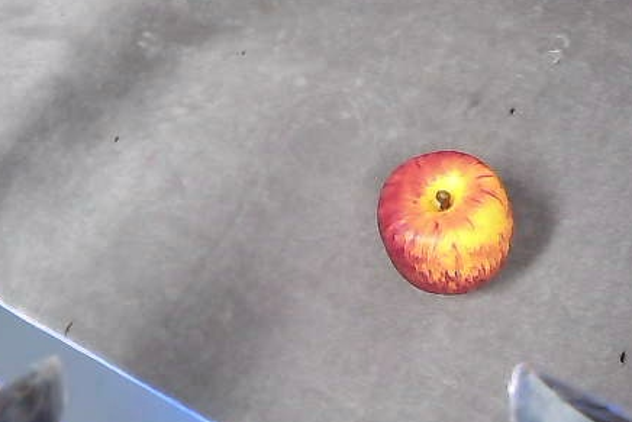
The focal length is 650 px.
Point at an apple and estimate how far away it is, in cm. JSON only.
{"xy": [444, 203], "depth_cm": 33.5}
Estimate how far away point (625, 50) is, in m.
0.402
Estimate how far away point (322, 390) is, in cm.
37.7
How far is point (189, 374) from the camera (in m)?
0.411
